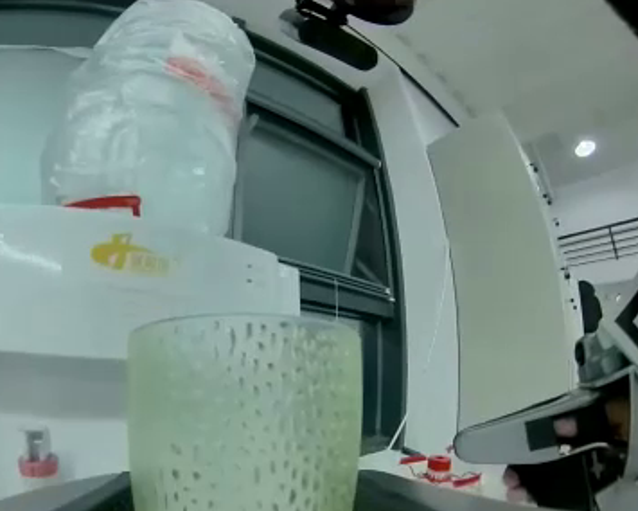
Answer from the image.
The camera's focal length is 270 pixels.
<question>What is the depth value of the surface at (182, 166)?
1: 551 mm
2: 1177 mm
3: 258 mm
4: 2511 mm</question>
<answer>3</answer>
<question>How far away does the surface at (209, 227) sit from the point where this was shot?
1: 169 mm
2: 306 mm</question>
<answer>2</answer>
<question>closer one? the surface at (335, 148) / the surface at (263, 394)
1: the surface at (335, 148)
2: the surface at (263, 394)</question>
<answer>2</answer>
<question>Where along the depth axis is the surface at (419, 367), counting from the camera?
1: 811 mm
2: 1177 mm</question>
<answer>2</answer>
